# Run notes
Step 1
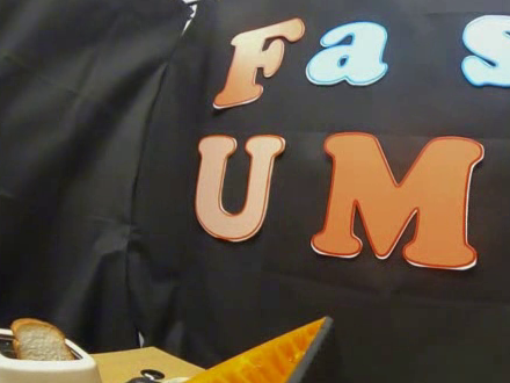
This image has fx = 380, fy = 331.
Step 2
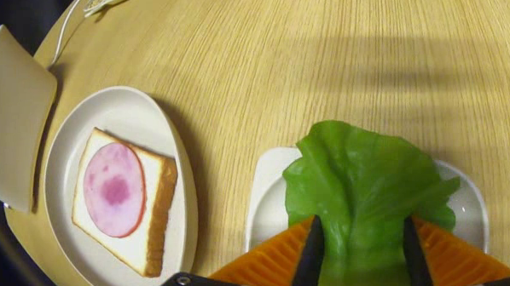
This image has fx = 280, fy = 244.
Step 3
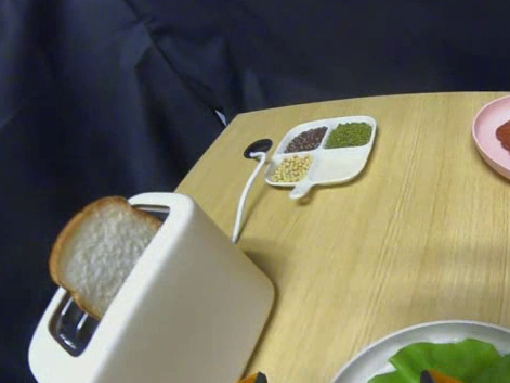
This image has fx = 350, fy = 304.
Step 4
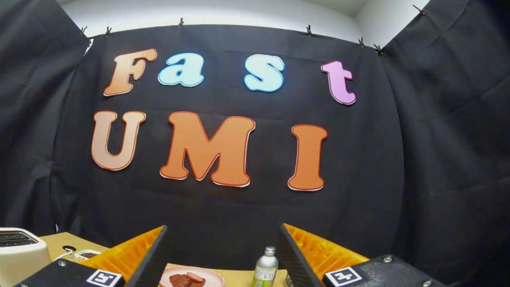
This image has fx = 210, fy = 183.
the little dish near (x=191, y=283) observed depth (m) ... 0.460
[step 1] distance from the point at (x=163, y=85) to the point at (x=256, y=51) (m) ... 0.437
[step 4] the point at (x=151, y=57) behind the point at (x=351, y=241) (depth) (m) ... 0.177
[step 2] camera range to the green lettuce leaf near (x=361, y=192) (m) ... 0.136
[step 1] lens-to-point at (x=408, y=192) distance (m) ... 0.758
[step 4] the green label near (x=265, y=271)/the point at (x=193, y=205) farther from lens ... point at (x=193, y=205)
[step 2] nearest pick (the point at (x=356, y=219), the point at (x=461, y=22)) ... point at (x=356, y=219)
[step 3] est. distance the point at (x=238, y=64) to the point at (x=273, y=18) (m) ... 0.208
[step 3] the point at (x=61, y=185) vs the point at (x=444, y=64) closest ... point at (x=444, y=64)
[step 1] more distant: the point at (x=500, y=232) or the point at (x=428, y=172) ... point at (x=428, y=172)
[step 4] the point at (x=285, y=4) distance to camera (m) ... 1.816
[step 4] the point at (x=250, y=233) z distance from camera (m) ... 0.756
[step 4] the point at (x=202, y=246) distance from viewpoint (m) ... 0.724
